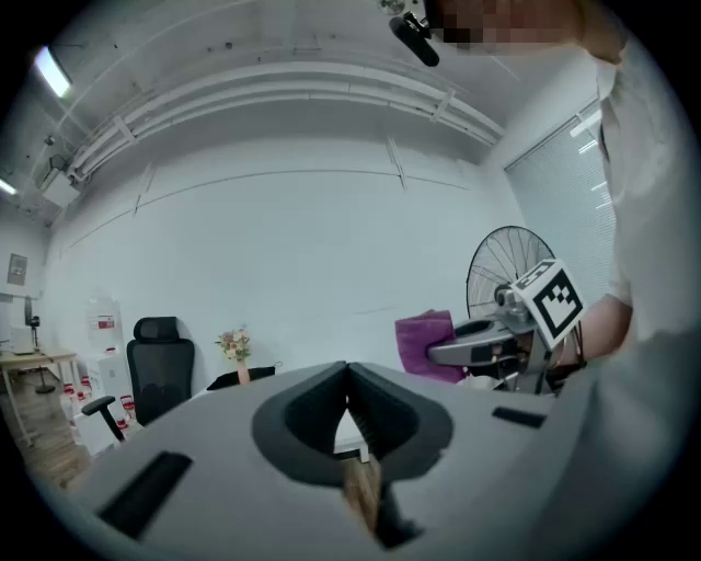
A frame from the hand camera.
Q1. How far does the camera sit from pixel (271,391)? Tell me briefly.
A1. Seen from the camera, pixel (271,391) lies at a depth of 63mm.

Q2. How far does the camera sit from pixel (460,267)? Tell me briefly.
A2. Seen from the camera, pixel (460,267) lies at a depth of 1250mm.

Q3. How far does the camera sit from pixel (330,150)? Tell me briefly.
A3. Seen from the camera, pixel (330,150) lies at a depth of 1189mm.

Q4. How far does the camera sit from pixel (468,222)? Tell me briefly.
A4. Seen from the camera, pixel (468,222) lies at a depth of 1363mm.

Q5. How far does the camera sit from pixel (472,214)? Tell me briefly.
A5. Seen from the camera, pixel (472,214) lies at a depth of 1403mm.

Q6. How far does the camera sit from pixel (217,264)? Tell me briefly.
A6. Seen from the camera, pixel (217,264) lies at a depth of 884mm.

